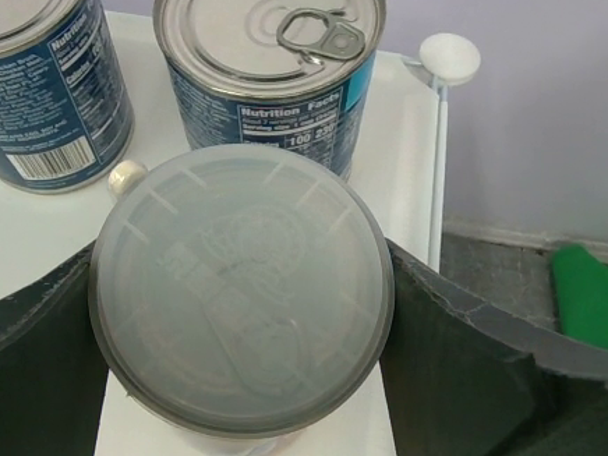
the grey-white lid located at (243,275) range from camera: 11.0 centimetres
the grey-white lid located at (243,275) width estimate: 6.3 centimetres
